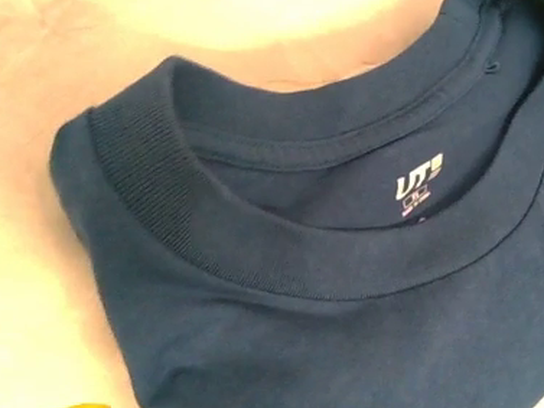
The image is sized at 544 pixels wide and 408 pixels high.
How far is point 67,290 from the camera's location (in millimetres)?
173

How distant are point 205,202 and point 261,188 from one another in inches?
1.23

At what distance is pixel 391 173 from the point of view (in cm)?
18.1

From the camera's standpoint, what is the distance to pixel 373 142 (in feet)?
0.59

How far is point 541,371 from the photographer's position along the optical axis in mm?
187

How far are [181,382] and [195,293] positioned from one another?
23mm

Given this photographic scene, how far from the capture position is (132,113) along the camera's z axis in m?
0.13

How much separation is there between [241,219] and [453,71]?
10.8 centimetres

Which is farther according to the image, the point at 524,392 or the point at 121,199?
the point at 524,392

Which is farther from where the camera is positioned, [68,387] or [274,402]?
[68,387]

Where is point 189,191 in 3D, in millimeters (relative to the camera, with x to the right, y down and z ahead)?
(-19, -3, 135)

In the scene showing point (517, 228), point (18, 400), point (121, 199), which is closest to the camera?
point (121, 199)

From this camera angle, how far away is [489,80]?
0.21 m

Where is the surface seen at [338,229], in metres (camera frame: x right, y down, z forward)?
(0.019, 0.008, 0.163)

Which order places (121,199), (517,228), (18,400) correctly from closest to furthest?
1. (121,199)
2. (18,400)
3. (517,228)

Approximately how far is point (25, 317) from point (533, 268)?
163mm

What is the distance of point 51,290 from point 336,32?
0.14 m

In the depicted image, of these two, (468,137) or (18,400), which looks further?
(468,137)

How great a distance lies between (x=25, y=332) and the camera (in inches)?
6.56

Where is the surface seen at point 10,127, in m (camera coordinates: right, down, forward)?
(-0.075, -0.022, 0.172)

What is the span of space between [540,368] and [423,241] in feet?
0.21

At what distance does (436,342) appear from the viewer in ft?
0.54

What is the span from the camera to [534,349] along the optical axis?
0.18 m
